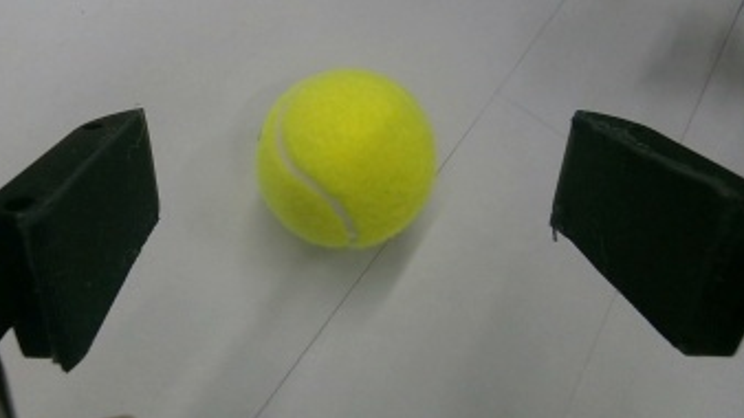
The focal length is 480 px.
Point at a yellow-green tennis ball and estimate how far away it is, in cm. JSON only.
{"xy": [346, 146], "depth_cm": 15.0}
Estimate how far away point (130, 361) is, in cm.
16.7
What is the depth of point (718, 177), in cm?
6.7
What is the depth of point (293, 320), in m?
0.18
